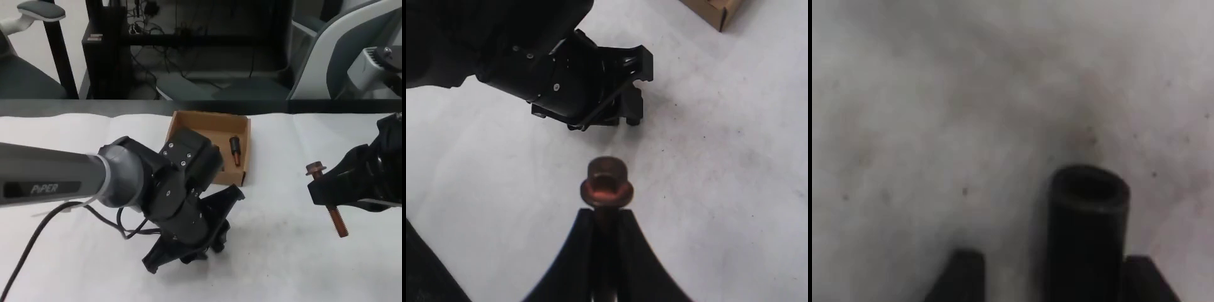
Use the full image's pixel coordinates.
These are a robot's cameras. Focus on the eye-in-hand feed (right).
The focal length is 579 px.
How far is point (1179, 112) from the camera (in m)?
0.134
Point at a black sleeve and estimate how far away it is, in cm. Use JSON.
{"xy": [1082, 274], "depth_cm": 11.3}
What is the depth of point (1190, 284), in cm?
14.9
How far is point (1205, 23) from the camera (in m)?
0.130
